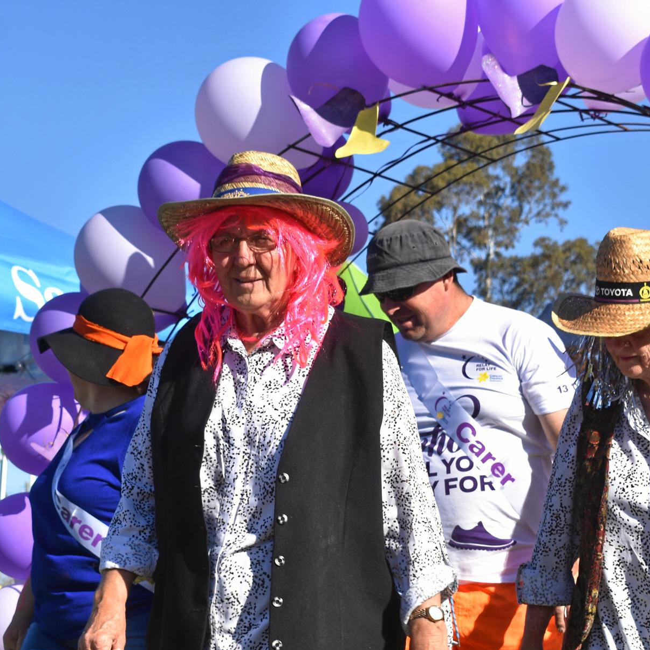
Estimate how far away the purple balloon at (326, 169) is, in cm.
549.2
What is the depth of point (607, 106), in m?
5.098
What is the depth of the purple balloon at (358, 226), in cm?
568.8
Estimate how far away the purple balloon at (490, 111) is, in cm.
541.8
